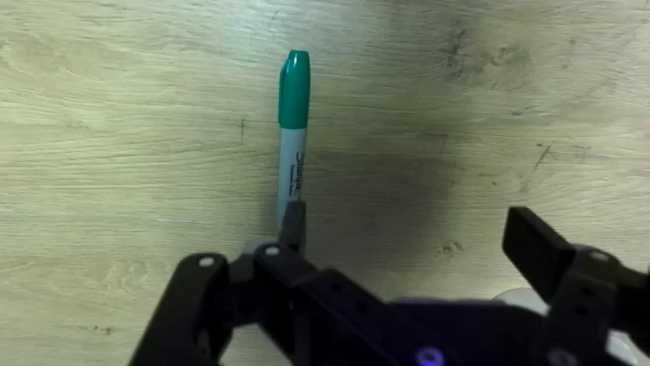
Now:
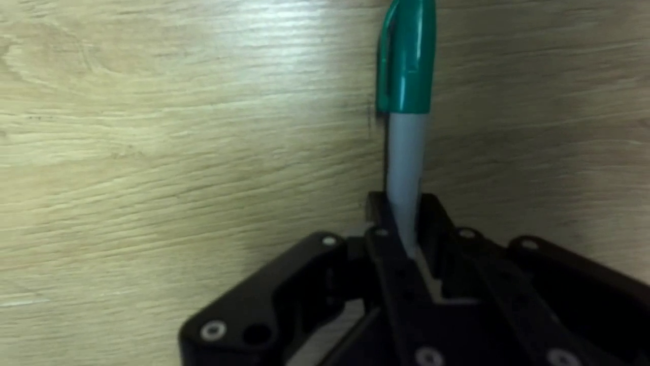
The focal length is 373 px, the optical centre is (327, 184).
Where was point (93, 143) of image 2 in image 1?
[55, 115]
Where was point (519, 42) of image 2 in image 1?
[343, 99]
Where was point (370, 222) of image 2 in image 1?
on the gripper
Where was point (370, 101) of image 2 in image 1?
[244, 119]
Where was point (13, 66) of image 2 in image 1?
[4, 58]
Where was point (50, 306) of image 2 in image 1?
[15, 215]
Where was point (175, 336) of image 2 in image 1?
[100, 248]
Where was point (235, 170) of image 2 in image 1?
[150, 147]
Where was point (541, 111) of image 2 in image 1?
[354, 144]
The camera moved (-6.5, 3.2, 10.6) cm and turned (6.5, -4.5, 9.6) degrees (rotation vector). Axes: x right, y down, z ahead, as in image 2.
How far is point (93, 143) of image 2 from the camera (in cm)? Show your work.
Match in image 1: (55, 115)
Lens distortion: small
Corrected for the turn = (55, 115) rotated by (-6.5, 4.5, -9.6) degrees = (96, 201)
Disparity in y = 201 - 143 = 58 px
Pixels from centre = 201 - 184 = 17 px
Depth = (focal length * move down - pixels from centre * move ahead) / disparity = (373 * 3.2 - 17 * 10.6) / 58 = (1193.6 - 180.2) / 58 = 1013.4 / 58 = 17.5 cm
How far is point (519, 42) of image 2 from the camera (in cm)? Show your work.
Match in image 1: (343, 99)
Lens distortion: small
Corrected for the turn = (343, 99) rotated by (-6.5, 4.5, -9.6) degrees = (361, 138)
Disparity in x = 361 - 519 = -158 px
Pixels from centre = 361 - 327 = 34 px
Depth = (focal length * move right - pixels from centre * move ahead) / disparity = (373 * (-6.5) - 34 * 10.6) / (-158) = (-2424.5 - 360.4) / (-158) = -2784.9 / (-158) = 17.6 cm
